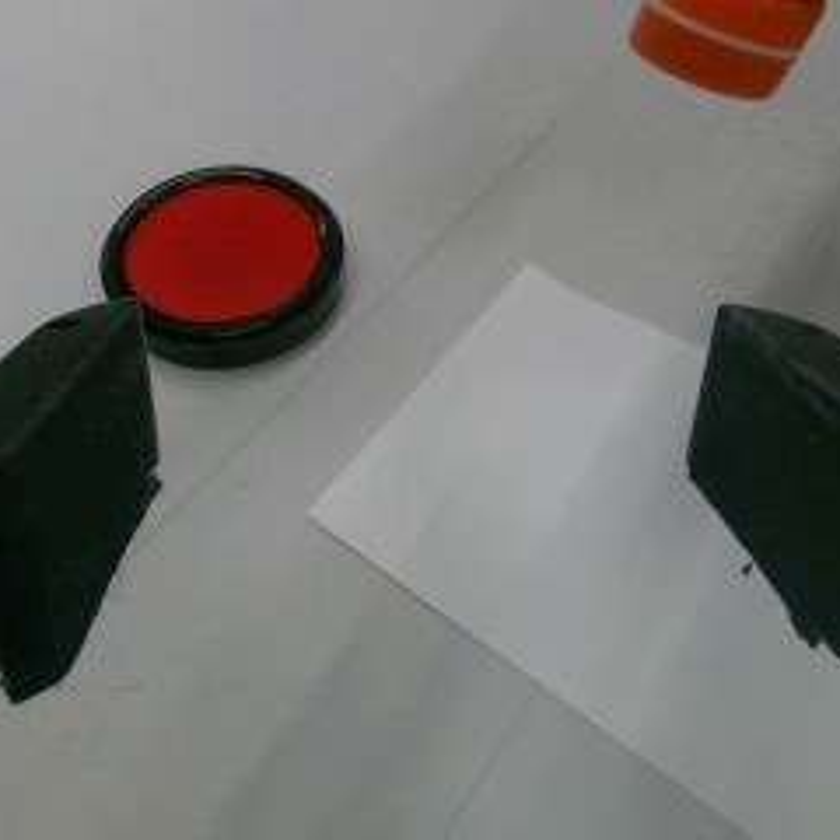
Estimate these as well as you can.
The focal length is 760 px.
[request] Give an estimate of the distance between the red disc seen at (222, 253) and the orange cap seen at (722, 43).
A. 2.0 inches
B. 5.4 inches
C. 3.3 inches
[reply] B. 5.4 inches
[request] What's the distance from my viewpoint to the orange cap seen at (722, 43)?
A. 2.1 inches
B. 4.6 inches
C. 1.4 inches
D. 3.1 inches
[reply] B. 4.6 inches
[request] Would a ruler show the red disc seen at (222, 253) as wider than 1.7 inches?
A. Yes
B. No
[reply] A. Yes
